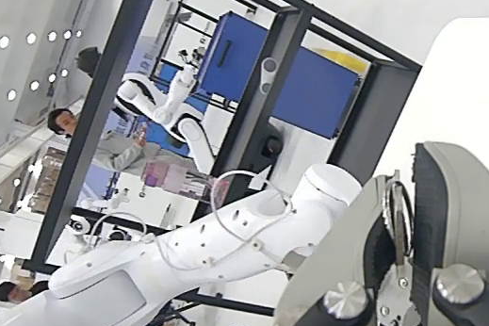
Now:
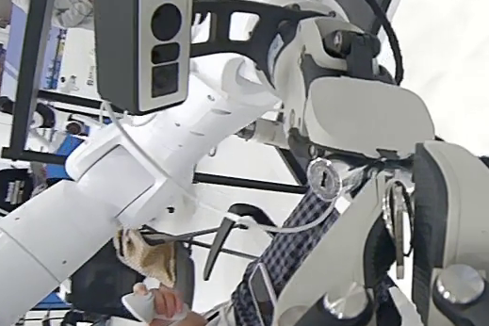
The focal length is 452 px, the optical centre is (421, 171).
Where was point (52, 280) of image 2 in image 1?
out of view
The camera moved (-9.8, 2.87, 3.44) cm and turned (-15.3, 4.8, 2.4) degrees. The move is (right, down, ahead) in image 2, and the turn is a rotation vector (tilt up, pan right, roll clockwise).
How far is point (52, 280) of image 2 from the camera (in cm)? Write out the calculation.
Same point in image 1: out of view, so can't triangulate
Depth ~ 41.7 cm
